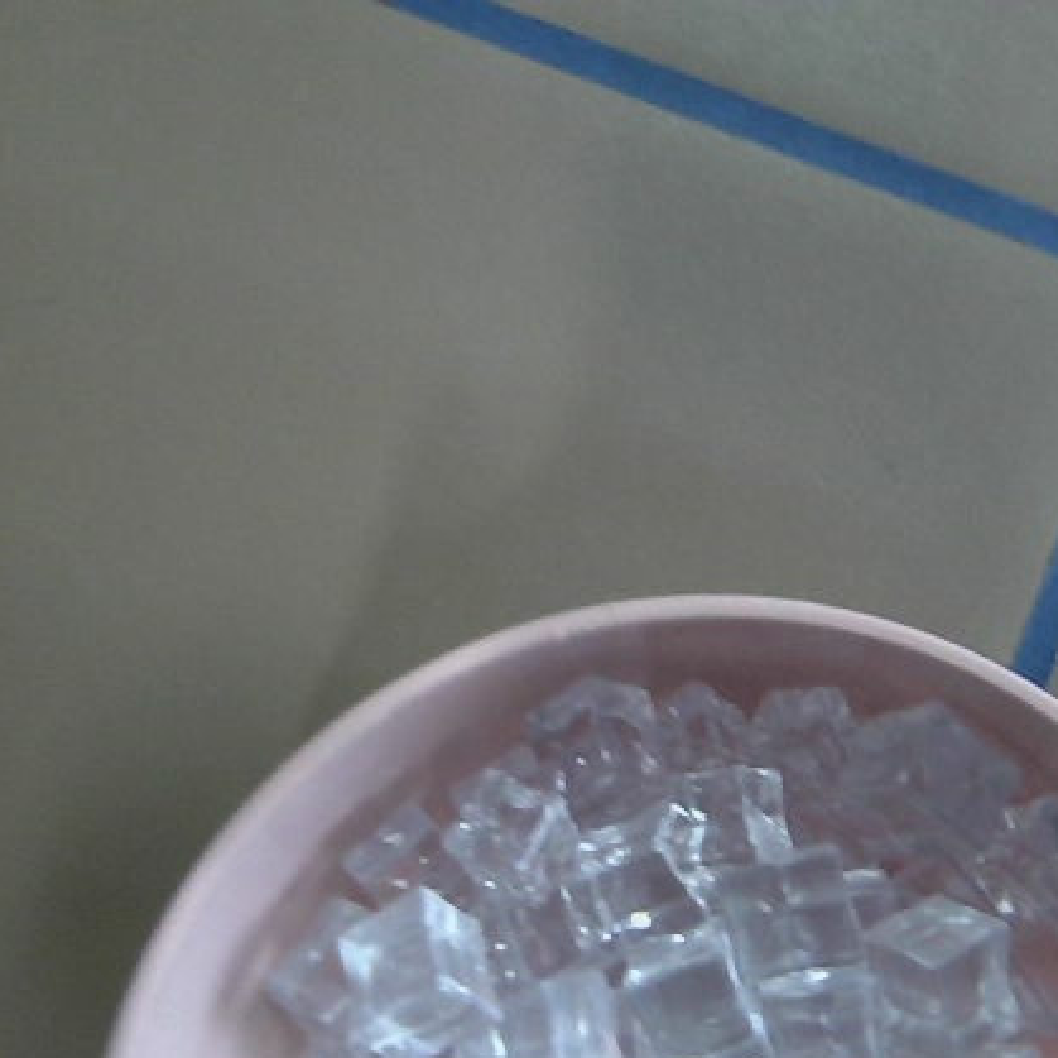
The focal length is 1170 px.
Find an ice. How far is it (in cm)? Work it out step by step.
Pixel: (415, 958)
Edge pixels: (352, 1023), (480, 933)
Span in the image = √((480 − 352)² + (1023 − 933)²) = 156 px
Real span ≈ 2.9 cm
Depth = focal length × real span / span in the image = 1170 × 2.9 / 156 = 21.8 cm
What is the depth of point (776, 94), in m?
0.292
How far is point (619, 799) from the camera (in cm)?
23.7
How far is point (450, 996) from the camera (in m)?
0.217
